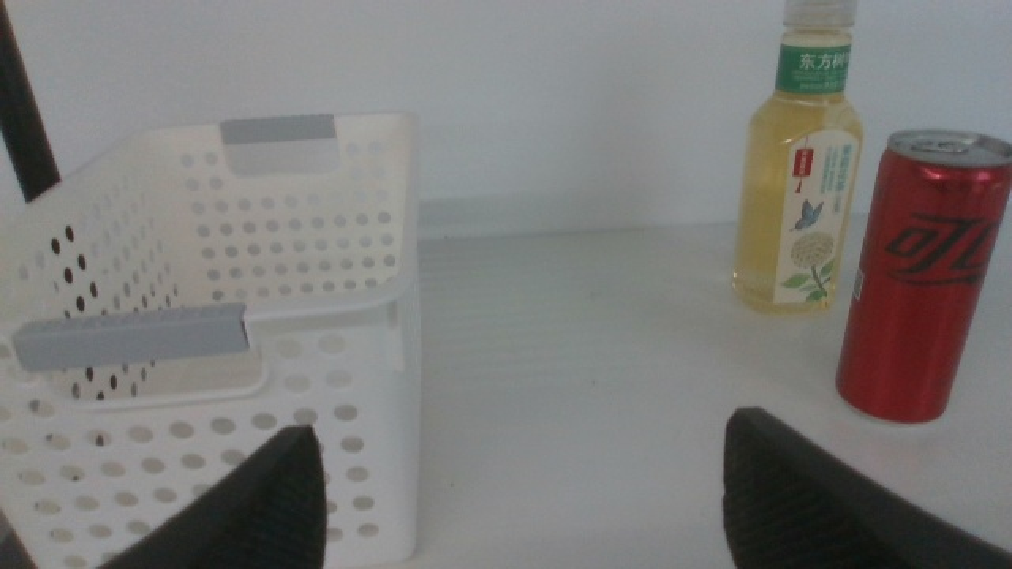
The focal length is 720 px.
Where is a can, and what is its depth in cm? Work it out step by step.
Pixel: (921, 272)
Endpoints: (894, 420), (955, 131)
Span in the image = √((955 − 894)² + (420 − 131)²) = 295 px
Real span ≈ 14.8 cm
Depth = focal length × real span / span in the image = 720 × 14.8 / 295 = 36.1 cm
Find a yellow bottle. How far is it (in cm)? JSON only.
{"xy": [807, 174], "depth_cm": 44.0}
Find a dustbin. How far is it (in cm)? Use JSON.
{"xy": [317, 271], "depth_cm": 49.2}
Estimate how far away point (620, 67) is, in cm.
58.5
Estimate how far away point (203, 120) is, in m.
0.579
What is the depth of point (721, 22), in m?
0.573
